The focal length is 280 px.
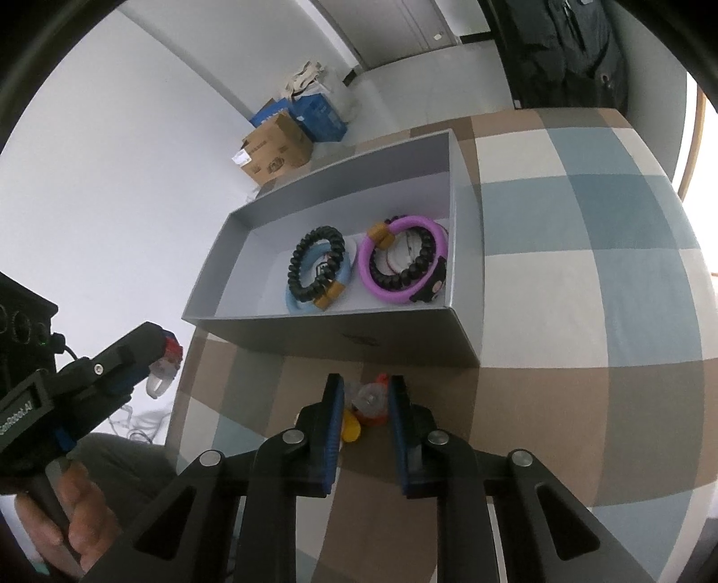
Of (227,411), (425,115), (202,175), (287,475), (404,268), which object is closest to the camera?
(287,475)

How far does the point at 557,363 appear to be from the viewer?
0.331 feet

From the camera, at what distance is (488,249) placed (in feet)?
0.468

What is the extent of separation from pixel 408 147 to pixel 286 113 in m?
1.152

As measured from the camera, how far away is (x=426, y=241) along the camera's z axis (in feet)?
0.493

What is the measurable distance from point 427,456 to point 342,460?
0.256 feet

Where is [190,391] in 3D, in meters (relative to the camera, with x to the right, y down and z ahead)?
(-0.179, 0.081, 0.234)

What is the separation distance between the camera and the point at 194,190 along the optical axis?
0.861 metres

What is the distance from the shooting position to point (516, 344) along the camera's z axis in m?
0.115

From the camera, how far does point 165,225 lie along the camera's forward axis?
0.783 m

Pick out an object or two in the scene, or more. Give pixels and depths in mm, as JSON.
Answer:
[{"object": "grey box", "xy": [341, 334], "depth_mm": 111}]

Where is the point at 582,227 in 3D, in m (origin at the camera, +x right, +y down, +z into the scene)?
(0.121, -0.048, 0.115)

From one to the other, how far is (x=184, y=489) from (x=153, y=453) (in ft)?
0.935

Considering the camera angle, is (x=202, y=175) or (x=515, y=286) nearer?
(x=515, y=286)

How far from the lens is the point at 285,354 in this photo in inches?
7.08

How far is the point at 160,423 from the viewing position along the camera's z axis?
769 millimetres

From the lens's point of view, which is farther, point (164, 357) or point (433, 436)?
point (164, 357)

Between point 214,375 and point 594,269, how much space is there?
0.292 metres
